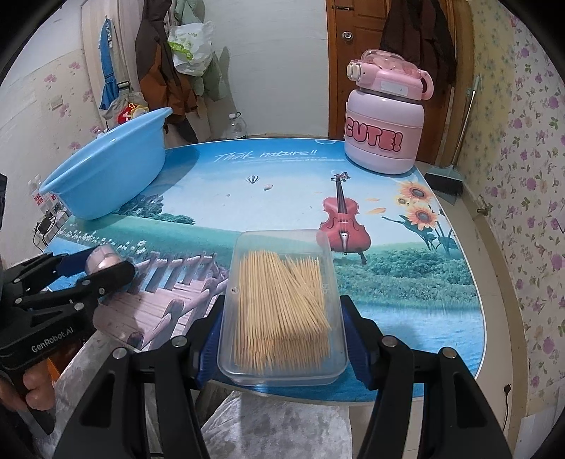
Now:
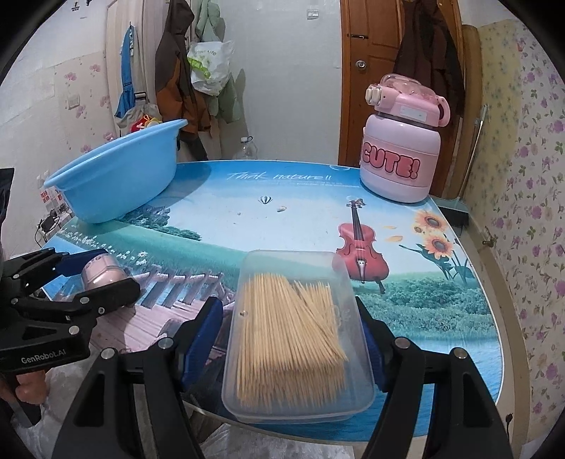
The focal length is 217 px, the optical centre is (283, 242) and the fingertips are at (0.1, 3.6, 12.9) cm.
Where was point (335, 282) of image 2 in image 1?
[321, 256]
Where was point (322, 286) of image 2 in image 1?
[311, 260]
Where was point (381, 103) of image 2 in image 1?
[361, 79]
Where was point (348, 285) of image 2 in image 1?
[328, 257]
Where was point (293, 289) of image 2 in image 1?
[284, 264]
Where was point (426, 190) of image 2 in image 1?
[411, 162]
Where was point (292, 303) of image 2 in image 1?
[282, 278]
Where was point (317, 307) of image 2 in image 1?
[305, 280]
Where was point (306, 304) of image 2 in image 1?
[295, 278]
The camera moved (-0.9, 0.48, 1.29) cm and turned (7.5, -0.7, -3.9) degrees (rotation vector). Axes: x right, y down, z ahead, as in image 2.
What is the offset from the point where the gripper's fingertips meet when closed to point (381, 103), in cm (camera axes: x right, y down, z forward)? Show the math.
In image 1: (361, 79)
Lens distortion: too large to triangulate
Depth ≈ 18.9 cm
Right of the camera ≈ 11.1 cm
Down from the camera ≈ -15.6 cm
From the fingertips = (right, down, depth) - fingertips = (11.1, -15.6, 18.9) - (0.1, 3.6, 12.9) = (11.0, -19.2, 6.0) cm
Would the fingertips close on that exact spot? no
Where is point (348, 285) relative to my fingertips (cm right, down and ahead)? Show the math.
In image 1: (328, 257)
Lens distortion: too large to triangulate
Depth ≈ 12.4 cm
Right of the camera ≈ 3.9 cm
Down from the camera ≈ 2.6 cm
From the fingertips = (right, down, depth) - fingertips = (3.9, 2.6, 12.4) - (0.1, 3.6, 12.9) = (3.8, -1.0, -0.5) cm
Would the fingertips close on that exact spot? maybe
